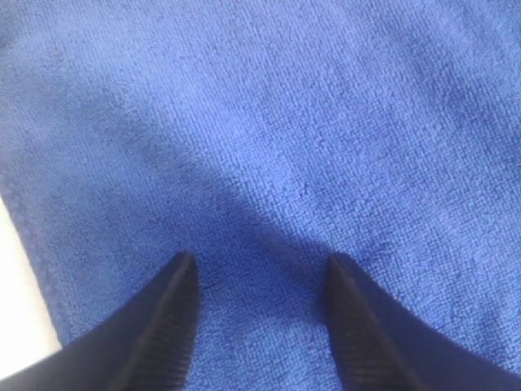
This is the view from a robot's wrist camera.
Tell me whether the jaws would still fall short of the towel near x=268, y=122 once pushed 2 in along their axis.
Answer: No.
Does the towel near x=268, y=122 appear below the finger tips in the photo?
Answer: No.
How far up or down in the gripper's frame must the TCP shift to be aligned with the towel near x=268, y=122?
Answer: Up 1.9 in.
